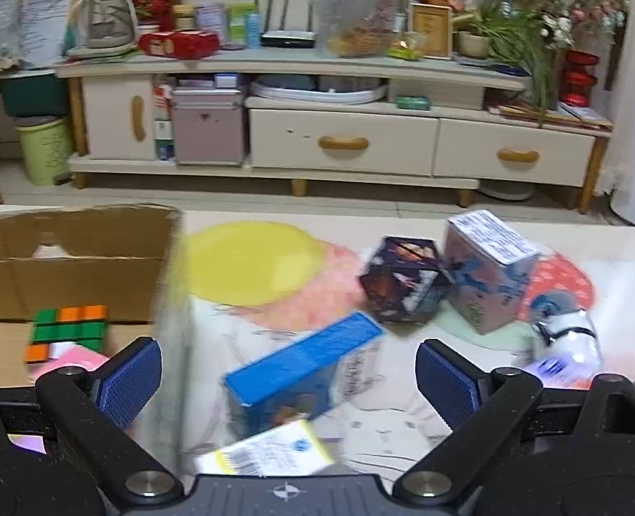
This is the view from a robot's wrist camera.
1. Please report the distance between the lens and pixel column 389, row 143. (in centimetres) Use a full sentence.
The range from the camera to pixel column 389, row 143 is 122.6 centimeters.
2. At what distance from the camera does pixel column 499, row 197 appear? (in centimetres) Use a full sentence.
From the lens, pixel column 499, row 197 is about 134.1 centimeters away.
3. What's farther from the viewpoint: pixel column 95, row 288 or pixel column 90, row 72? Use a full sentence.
Between pixel column 95, row 288 and pixel column 90, row 72, the object deeper in the scene is pixel column 90, row 72.
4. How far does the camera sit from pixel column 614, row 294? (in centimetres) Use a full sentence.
Pixel column 614, row 294 has a depth from the camera of 37.6 centimeters.
